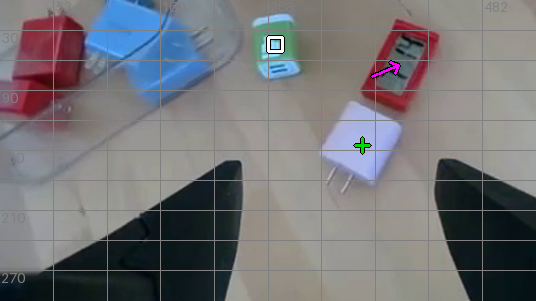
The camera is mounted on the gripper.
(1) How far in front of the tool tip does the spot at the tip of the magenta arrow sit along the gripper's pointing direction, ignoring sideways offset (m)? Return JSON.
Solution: {"value_m": 0.223}
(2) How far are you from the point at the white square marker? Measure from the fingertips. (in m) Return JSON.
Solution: {"value_m": 0.235}
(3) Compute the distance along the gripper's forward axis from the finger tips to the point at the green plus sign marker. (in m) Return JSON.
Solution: {"value_m": 0.177}
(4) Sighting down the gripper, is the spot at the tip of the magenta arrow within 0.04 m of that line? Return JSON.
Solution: {"value": false}
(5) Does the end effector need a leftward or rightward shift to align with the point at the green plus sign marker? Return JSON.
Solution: {"value": "right"}
